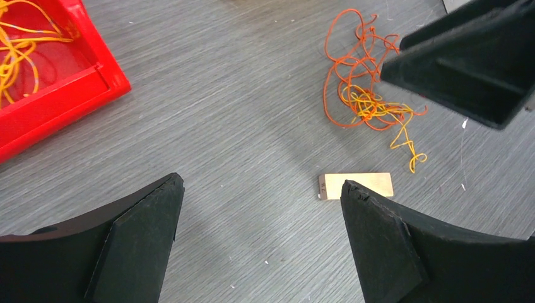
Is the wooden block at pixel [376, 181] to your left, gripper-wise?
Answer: No
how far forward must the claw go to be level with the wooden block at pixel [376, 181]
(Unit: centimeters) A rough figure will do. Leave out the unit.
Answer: 7
